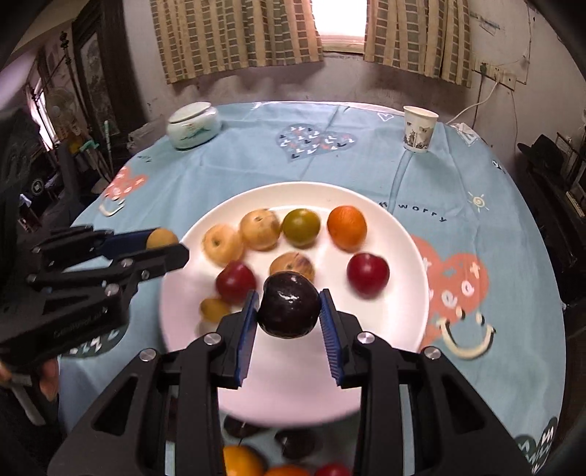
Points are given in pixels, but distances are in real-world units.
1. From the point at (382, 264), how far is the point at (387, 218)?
6.8 cm or so.
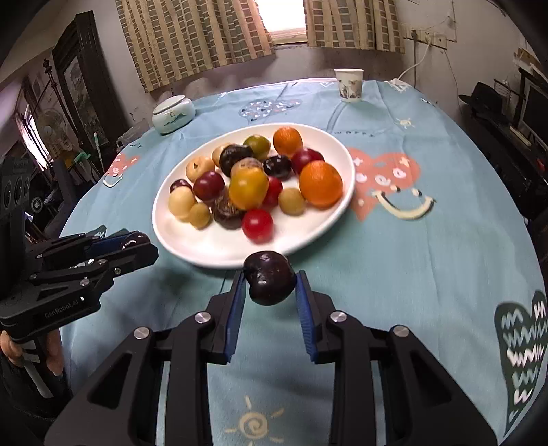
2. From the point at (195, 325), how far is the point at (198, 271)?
14.4 cm or so.
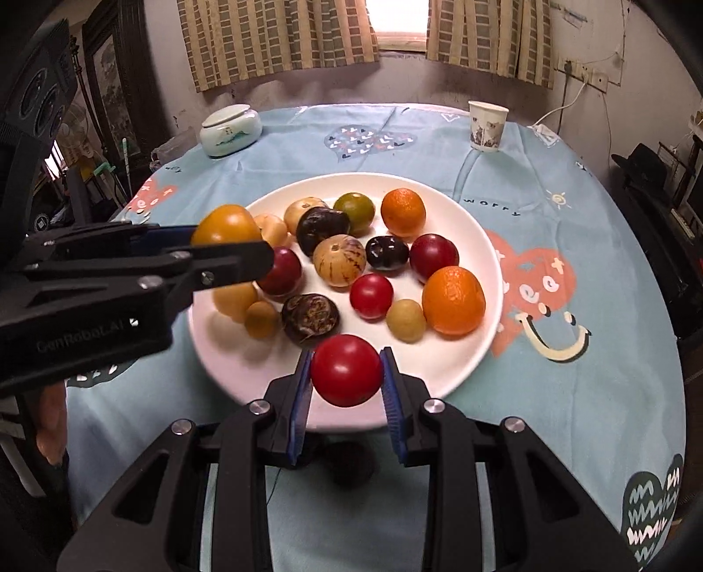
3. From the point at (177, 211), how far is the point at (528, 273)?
46.6 cm or so.
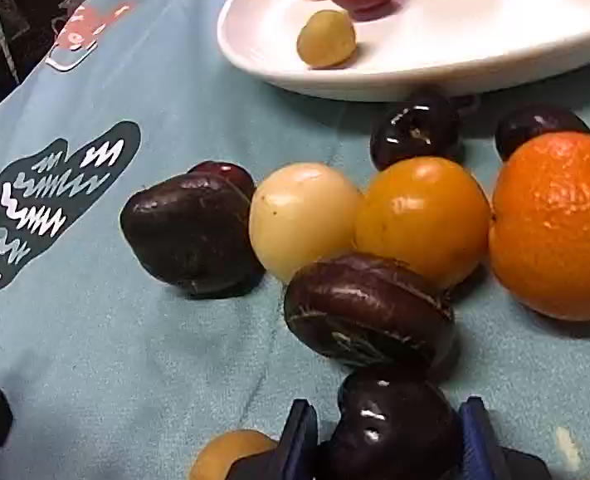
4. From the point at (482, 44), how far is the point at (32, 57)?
178.3 cm or so.
